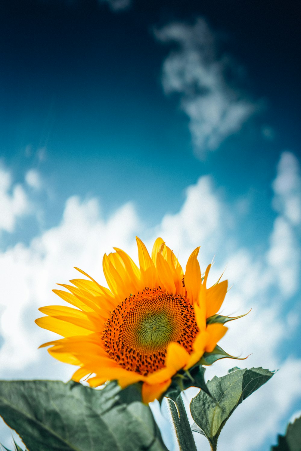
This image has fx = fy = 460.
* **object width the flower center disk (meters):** 0.103
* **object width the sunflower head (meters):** 0.207
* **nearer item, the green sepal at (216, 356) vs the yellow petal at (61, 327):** green sepal
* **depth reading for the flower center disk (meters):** 0.503
